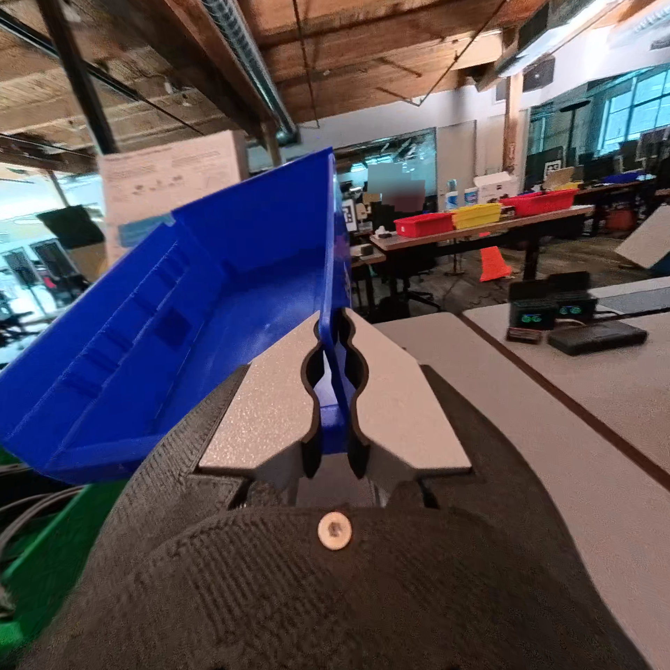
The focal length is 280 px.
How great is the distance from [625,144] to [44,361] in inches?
243.29

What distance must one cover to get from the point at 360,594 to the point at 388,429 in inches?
1.37

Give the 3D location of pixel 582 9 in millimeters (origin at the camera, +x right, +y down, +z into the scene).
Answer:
(2861, -3760, 3248)

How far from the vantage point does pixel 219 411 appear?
0.253 feet

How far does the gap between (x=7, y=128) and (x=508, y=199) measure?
7.49 metres

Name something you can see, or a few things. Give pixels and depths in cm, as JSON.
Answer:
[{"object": "blue bin", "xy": [217, 290], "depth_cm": 36.7}]

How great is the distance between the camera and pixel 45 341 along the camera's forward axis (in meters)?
0.19

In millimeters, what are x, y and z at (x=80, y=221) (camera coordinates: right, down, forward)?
(-1487, -662, 1643)

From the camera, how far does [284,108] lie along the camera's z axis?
4.66 m

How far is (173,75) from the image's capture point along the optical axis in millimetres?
4335

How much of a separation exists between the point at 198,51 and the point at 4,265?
14.182 ft

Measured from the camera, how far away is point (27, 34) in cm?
259.9

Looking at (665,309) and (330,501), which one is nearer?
(330,501)

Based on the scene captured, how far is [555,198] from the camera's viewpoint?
1.67m

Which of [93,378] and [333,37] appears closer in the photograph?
[93,378]

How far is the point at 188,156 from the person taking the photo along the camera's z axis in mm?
585

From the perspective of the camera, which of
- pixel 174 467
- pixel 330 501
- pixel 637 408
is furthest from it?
pixel 637 408

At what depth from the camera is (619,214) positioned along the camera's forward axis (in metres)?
4.04
